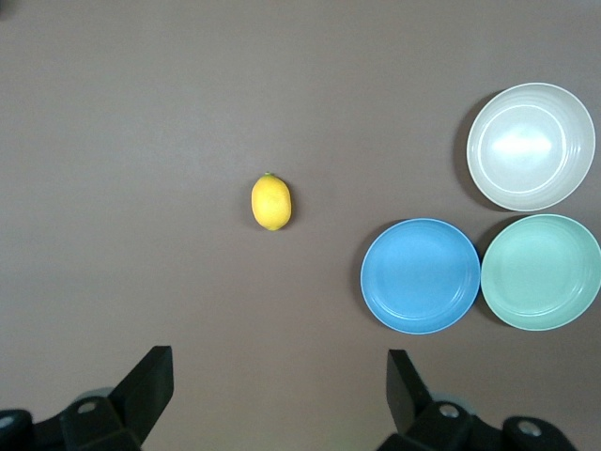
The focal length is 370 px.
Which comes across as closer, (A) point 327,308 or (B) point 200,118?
(B) point 200,118

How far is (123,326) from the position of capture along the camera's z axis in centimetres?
65.9

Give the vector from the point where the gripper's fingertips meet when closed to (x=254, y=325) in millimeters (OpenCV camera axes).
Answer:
(-76, 109, 486)

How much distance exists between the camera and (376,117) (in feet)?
1.945

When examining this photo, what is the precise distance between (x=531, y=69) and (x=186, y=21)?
558 mm

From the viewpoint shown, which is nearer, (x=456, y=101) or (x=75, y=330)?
(x=456, y=101)

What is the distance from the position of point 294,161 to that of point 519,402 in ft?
1.939

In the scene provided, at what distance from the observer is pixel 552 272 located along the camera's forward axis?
61.1 centimetres

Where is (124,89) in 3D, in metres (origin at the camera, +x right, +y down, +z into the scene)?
(-0.297, -0.232, 0.600)

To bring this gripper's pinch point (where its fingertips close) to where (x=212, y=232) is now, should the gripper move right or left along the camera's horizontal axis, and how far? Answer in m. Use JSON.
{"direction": "left", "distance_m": 0.146}

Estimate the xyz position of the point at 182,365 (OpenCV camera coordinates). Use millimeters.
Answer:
(-222, 251, 666)

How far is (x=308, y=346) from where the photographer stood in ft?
2.140

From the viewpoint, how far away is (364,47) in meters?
0.578

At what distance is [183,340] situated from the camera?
2.163 ft

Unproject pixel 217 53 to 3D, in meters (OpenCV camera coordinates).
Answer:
(-0.140, -0.286, 0.587)

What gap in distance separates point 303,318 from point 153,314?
0.271 m

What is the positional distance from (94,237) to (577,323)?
858 millimetres

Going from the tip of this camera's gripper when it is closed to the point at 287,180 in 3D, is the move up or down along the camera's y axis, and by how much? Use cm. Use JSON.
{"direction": "up", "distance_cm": 14.4}

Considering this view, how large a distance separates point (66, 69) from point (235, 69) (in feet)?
0.928

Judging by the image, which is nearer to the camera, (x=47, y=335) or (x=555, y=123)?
(x=555, y=123)

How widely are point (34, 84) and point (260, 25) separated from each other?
39.1cm

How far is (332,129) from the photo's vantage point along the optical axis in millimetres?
598

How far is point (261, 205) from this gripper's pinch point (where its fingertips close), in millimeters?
409

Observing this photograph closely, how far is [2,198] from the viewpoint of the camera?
63.3 centimetres

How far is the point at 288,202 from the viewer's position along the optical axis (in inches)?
22.54
